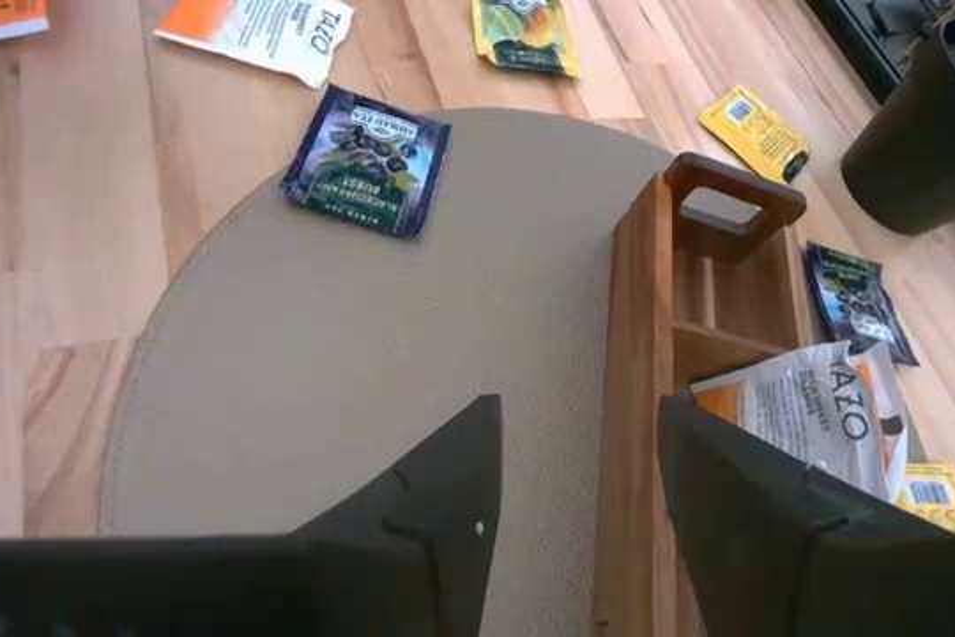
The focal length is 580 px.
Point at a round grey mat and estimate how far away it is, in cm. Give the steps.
Pixel: (326, 354)
Edges: (156, 314), (601, 390)
Size in the image = sqrt((601 - 156)**2 + (390 - 314)**2) = 451 px
Actual size ~ 18.5 cm
Distance = focal length * actual size / size in the image = 580 * 18.5 / 451 = 23.8 cm
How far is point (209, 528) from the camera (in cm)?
19.3
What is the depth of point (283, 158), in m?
0.269
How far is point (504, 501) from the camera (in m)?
0.228
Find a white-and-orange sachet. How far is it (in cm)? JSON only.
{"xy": [812, 416], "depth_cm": 21.7}
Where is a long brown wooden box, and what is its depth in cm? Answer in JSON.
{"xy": [644, 354], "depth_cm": 23.3}
